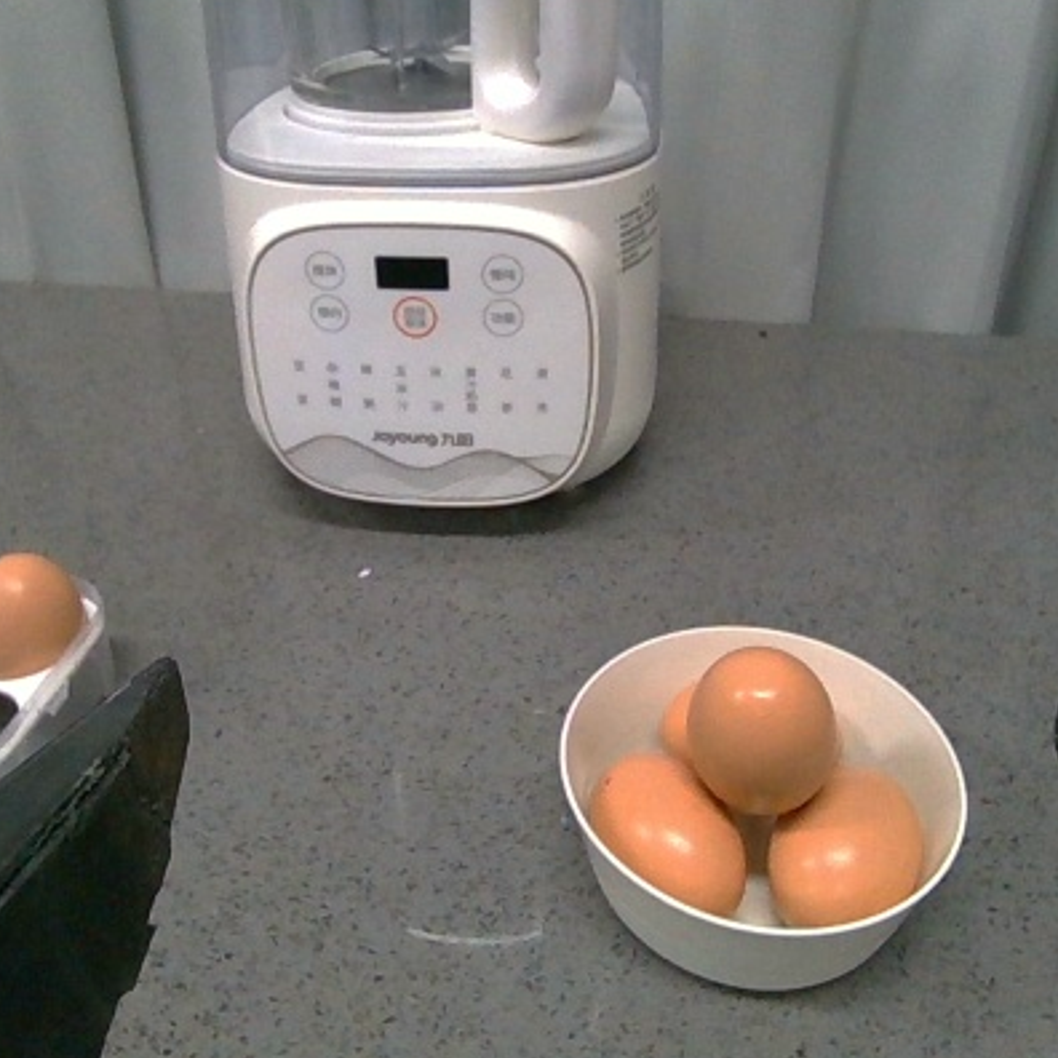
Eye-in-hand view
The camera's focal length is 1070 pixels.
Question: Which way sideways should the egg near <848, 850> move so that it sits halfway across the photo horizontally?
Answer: left

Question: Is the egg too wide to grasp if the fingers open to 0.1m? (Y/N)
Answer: N

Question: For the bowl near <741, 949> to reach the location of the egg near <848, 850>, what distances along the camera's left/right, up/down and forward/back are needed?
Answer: 0.034m right, 0.021m up and 0.016m forward

